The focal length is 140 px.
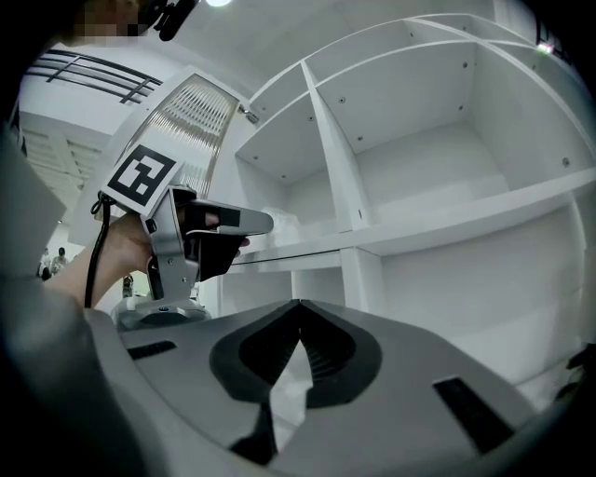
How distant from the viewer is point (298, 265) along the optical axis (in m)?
0.158

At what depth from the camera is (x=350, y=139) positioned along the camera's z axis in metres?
0.334

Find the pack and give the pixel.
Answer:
(283,221)

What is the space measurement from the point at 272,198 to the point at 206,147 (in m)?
0.252

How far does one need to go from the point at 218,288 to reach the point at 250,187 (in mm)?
287

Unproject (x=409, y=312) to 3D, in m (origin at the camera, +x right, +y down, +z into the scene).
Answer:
(0.252, 0.176, 0.250)

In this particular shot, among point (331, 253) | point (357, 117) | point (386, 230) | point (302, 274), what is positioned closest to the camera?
point (386, 230)

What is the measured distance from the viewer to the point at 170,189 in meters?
0.094

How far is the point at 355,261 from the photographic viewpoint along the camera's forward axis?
4.76 inches

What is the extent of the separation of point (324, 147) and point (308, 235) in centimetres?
30.5

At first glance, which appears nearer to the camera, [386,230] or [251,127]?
[386,230]

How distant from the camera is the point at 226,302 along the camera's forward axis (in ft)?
0.862

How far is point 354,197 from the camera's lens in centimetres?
17.0

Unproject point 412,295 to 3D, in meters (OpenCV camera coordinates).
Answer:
(0.257, 0.137, 0.255)

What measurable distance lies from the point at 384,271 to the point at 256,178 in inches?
17.73

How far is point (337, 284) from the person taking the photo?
0.359m

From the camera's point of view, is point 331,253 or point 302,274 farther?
point 302,274

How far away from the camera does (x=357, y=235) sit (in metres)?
0.122
